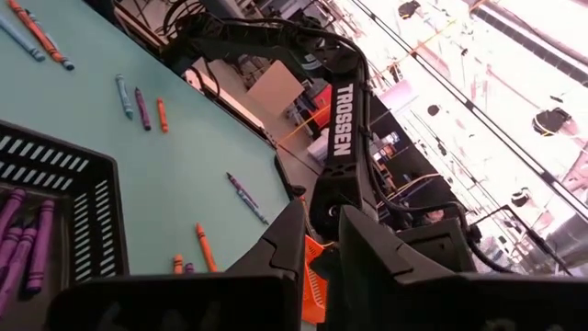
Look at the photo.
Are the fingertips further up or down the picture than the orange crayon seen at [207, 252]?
In the picture, the fingertips appear further up.

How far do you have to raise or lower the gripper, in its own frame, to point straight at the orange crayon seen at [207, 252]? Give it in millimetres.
The up/down move of the end effector in its own frame that lines it up with the orange crayon seen at [207, 252] is 189 millimetres down.

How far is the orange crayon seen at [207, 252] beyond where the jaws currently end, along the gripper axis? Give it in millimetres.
The remaining forward travel before the fingers are even with the orange crayon seen at [207, 252] is 232 millimetres.

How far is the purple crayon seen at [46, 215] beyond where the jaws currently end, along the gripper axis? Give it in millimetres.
The remaining forward travel before the fingers are even with the purple crayon seen at [46, 215] is 117 millimetres.

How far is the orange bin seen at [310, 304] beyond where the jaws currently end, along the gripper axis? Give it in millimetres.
The remaining forward travel before the fingers are even with the orange bin seen at [310, 304] is 262 millimetres.

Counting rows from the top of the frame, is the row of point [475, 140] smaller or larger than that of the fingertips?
The row number is smaller for point [475, 140].

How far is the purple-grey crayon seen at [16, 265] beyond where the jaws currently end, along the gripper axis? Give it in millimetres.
The remaining forward travel before the fingers are even with the purple-grey crayon seen at [16, 265] is 73 millimetres.

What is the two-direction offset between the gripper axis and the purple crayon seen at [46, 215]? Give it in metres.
To line the gripper up with the purple crayon seen at [46, 215] in its own frame, it should move 0.22 metres to the left and 0.07 metres down.

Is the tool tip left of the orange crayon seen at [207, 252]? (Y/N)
N

